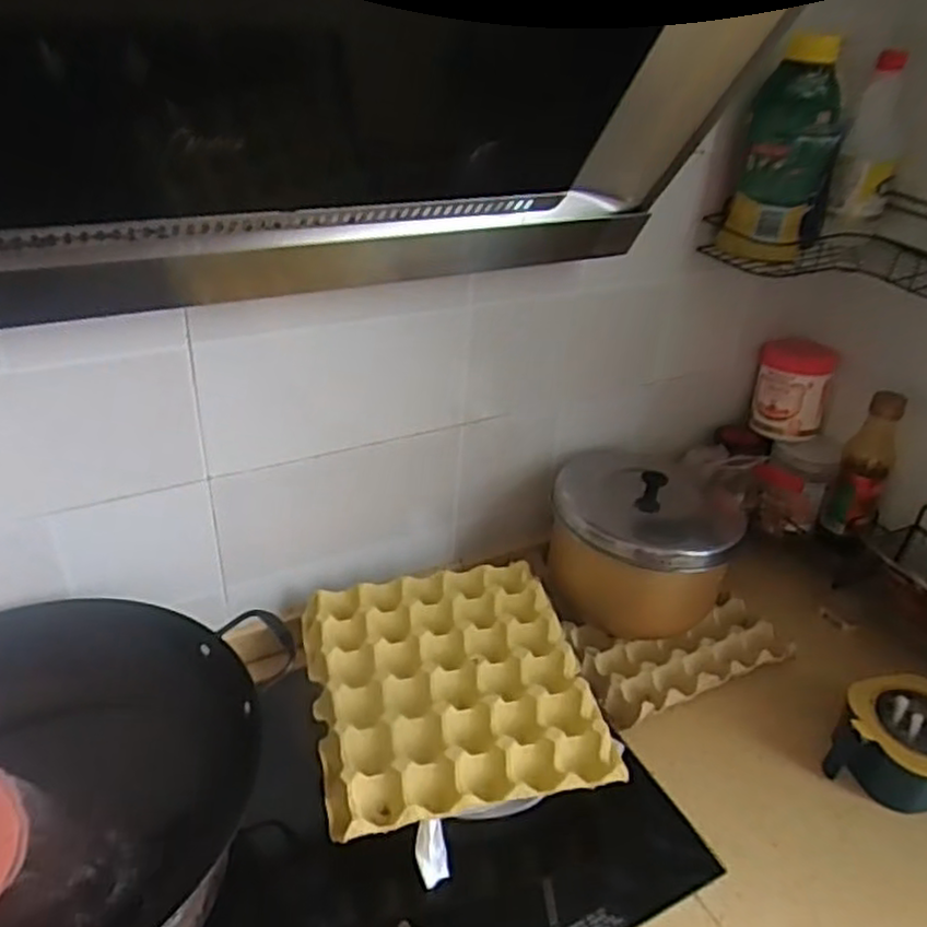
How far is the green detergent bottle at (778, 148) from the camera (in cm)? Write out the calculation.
Endpoints: (822, 33), (759, 262)
Physical size ≈ 26.1 cm
Size in the image = sqrt((822 - 759)^2 + (262 - 33)^2) = 238 px
Focal length ≈ 760 px
Distance = focal length * physical size / size in the image = 760 * 26.1 / 238 = 83.3 cm
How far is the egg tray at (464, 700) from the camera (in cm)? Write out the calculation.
Endpoints: (324, 810), (620, 746)
Physical size ≈ 32.2 cm
Size in the image = sqrt((620 - 324)^2 + (810 - 746)^2) = 303 px
Distance = focal length * physical size / size in the image = 760 * 32.2 / 303 = 80.8 cm
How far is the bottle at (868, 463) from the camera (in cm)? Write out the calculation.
Endpoints: (893, 391), (839, 536)
Physical size ≈ 19.6 cm
Size in the image = sqrt((893 - 839)^2 + (536 - 391)^2) = 155 px
Distance = focal length * physical size / size in the image = 760 * 19.6 / 155 = 96.1 cm
